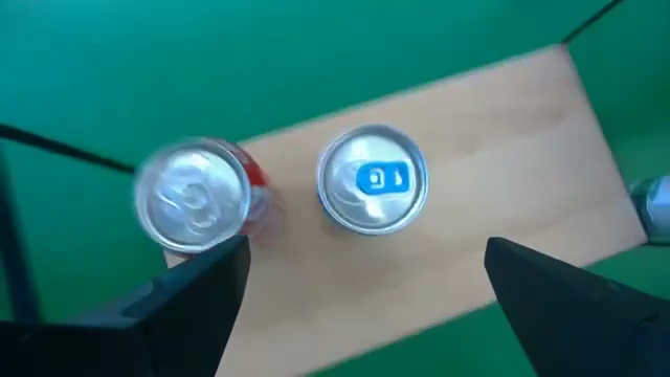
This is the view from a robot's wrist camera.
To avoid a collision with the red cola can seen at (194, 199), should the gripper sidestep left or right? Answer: Right
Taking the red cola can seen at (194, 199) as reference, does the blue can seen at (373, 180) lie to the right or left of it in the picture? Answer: Right
